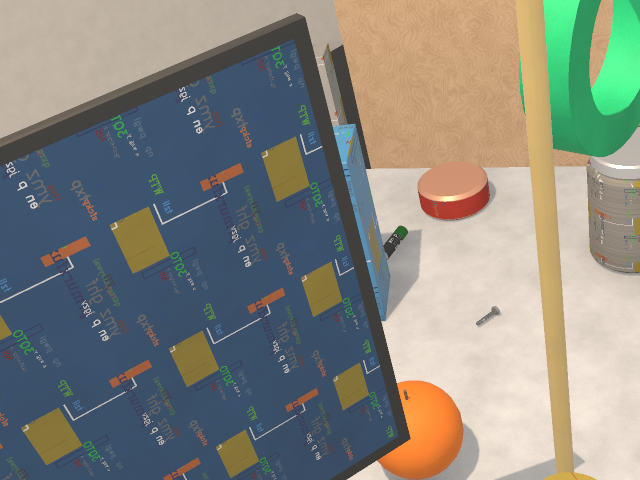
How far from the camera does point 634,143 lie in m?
0.74

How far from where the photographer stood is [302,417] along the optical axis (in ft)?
1.64

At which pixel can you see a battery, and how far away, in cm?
(395, 240), 89.8 cm

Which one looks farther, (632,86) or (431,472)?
(431,472)

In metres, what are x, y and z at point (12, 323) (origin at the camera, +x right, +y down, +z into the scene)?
(-0.150, 0.041, 0.376)

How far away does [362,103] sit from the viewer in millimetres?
1341

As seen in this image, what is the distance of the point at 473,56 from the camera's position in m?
1.22

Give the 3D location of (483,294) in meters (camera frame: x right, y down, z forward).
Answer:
(0.172, 0.057, 0.808)

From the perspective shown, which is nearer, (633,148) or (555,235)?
(555,235)

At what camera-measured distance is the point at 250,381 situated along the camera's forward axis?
46.6 centimetres

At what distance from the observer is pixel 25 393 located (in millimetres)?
395

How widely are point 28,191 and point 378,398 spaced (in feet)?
0.92

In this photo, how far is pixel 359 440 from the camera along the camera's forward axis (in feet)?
1.76

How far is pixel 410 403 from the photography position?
2.017 feet

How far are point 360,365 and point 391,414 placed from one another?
2.34 inches

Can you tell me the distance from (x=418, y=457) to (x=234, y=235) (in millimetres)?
283

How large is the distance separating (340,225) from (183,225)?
0.10 meters
